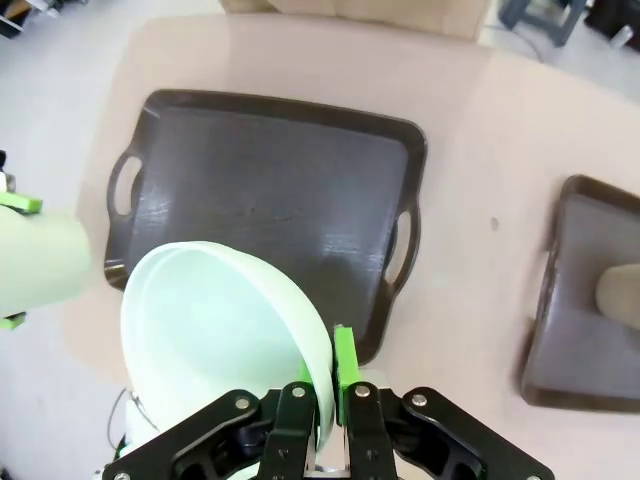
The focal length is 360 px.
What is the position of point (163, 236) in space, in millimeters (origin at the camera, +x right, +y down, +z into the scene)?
(-214, -15, 465)

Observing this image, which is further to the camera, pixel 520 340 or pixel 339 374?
pixel 520 340

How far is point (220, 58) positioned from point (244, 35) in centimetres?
4.9

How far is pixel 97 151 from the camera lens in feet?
1.621

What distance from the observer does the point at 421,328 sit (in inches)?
16.15

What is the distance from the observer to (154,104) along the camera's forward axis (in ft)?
1.504

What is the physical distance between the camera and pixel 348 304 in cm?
42.2

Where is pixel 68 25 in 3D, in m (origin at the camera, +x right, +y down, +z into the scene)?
(-1.709, -1.507, 1.691)

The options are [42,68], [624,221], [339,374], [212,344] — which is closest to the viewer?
[339,374]

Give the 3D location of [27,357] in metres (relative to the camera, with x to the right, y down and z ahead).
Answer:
(-1.716, 0.643, 1.559)

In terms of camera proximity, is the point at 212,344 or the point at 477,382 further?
the point at 477,382

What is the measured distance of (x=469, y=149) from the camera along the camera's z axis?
0.405 metres

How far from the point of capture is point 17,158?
169.8 centimetres

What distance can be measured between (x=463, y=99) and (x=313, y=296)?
30.8 centimetres

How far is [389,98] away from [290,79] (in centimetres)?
13.2

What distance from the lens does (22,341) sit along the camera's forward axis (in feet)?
5.144

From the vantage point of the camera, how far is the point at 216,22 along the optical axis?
0.465 metres

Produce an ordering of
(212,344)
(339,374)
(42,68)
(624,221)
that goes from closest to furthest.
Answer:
(339,374), (212,344), (624,221), (42,68)

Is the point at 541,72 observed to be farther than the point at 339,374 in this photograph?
Yes

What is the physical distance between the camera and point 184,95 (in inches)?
17.51

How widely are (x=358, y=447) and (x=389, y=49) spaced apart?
0.468m

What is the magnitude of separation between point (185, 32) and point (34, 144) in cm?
197.0

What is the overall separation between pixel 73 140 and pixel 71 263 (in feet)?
6.293
